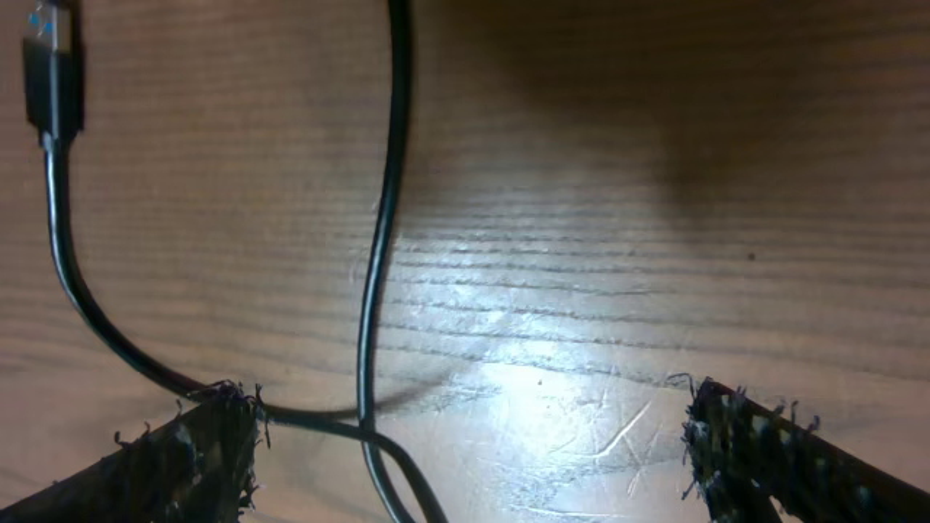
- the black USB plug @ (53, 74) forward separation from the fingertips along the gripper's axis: 8.5cm
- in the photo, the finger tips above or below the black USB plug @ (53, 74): below
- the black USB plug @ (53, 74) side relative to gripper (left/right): left
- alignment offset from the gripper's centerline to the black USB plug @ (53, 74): left 12.9cm and up 6.3cm
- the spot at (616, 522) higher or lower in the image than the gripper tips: lower
